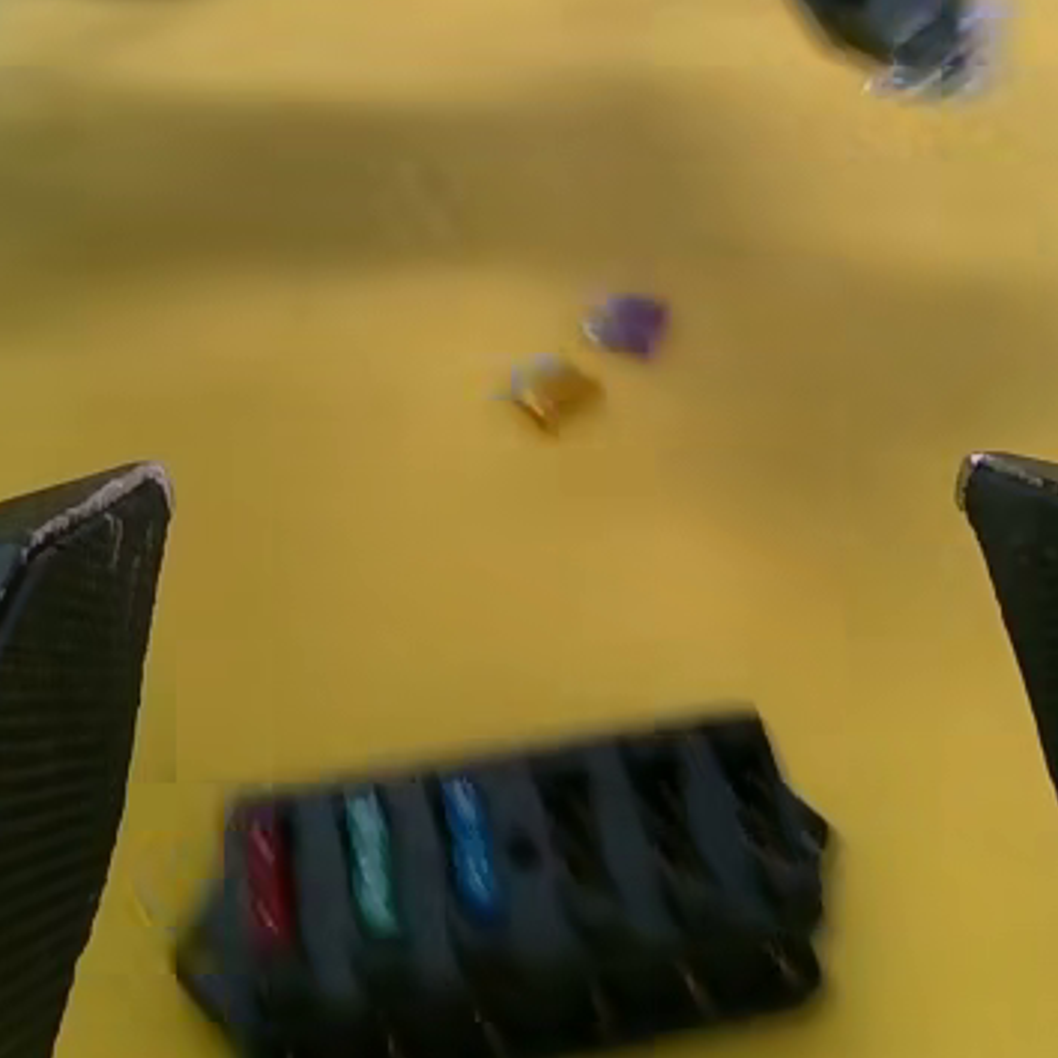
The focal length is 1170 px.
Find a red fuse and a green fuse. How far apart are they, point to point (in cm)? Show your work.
Red fuse: pixel (267, 850), depth ≈ 16.7 cm
Green fuse: pixel (366, 832), depth ≈ 16.9 cm
Gap across the image ≈ 1.4 cm
Depth gap = 16.9 - 16.7 = 0.2 cm
Distance = √(gap across the image² + depth gap²) = √(1.4² + 0.2²) = 1.4 cm
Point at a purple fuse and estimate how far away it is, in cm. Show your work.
Pixel: (632, 324)
Edge pixels: (592, 315), (665, 332)
Size in the image = √((665 - 592)² + (332 - 315)²) = 75 px
True size ≈ 1.8 cm
Distance from the camera = focal length · true size / size in the image = 1170 · 1.8 / 75 = 28.1 cm
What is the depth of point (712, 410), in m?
0.260
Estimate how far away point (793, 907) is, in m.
0.173
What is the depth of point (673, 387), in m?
0.265
